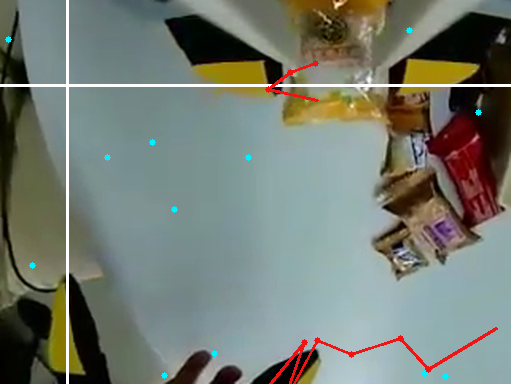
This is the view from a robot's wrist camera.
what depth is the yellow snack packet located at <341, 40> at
5 in
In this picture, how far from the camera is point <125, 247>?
9 in
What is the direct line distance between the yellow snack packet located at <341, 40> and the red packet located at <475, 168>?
4 in
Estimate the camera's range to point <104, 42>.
6 in
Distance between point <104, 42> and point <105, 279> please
7 in
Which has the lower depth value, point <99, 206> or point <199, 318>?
point <99, 206>
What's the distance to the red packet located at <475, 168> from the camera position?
6 in
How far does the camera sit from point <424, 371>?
12 in
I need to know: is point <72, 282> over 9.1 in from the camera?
no
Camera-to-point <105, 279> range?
10 in
